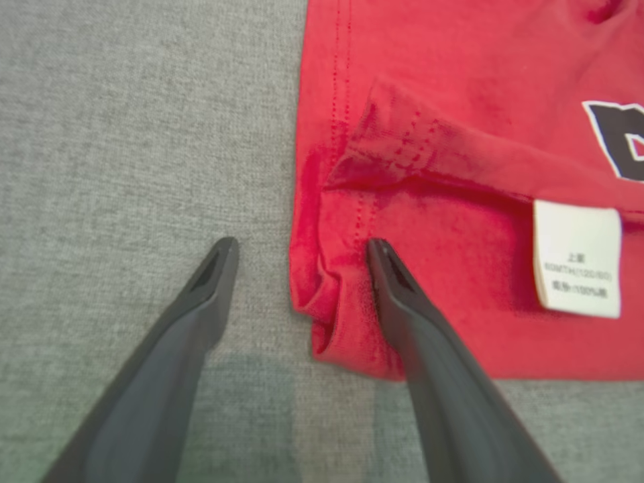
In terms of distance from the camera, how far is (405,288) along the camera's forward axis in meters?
0.086

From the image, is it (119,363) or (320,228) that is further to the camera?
(320,228)

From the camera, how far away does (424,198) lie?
0.109m

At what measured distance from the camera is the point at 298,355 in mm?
84

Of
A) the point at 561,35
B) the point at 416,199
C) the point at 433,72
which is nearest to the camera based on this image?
the point at 416,199

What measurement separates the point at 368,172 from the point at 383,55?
0.206 feet

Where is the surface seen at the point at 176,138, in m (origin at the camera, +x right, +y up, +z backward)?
(-0.043, 0.031, -0.093)

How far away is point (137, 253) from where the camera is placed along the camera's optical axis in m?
0.080

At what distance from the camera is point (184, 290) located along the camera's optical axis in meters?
0.077

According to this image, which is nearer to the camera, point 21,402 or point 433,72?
point 21,402

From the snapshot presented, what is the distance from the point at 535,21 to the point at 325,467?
21.2cm

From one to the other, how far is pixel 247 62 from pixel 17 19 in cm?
7.6

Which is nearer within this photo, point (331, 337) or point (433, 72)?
point (331, 337)

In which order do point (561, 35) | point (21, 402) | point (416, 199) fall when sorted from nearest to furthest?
1. point (21, 402)
2. point (416, 199)
3. point (561, 35)

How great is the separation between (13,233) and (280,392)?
3.03 inches

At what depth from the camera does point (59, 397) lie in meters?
0.066

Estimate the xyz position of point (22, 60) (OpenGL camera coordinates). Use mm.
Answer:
(-91, 56, -87)

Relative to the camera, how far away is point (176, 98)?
9.7cm

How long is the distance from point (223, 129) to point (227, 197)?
0.077 feet

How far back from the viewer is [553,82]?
0.150 meters

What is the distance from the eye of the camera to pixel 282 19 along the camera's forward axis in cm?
12.3

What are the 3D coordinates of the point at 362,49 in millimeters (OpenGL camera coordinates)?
(16, 75, -126)
